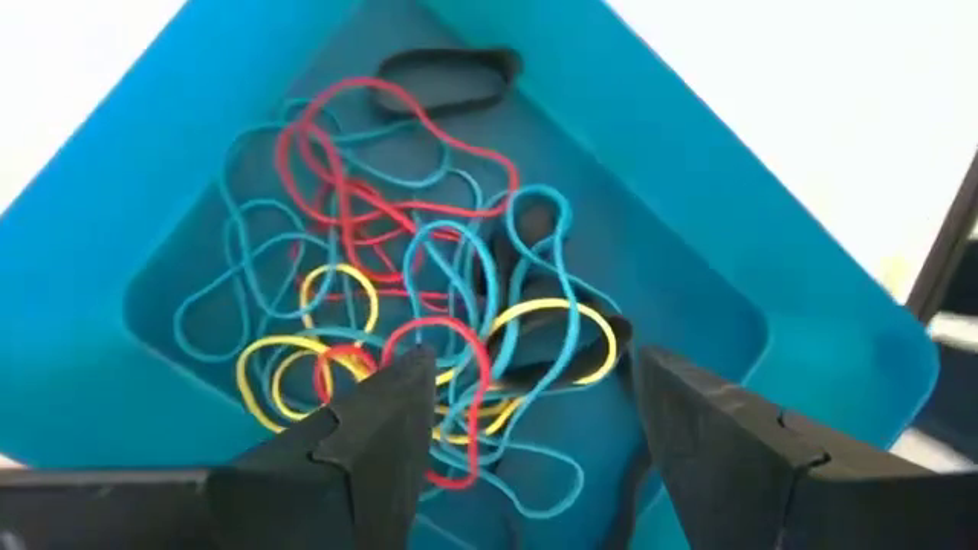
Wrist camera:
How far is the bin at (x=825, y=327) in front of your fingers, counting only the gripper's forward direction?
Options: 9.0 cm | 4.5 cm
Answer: 9.0 cm
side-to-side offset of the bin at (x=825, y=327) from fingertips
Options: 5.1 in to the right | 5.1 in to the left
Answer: 5.1 in to the right
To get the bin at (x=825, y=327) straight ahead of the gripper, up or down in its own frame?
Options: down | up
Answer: down
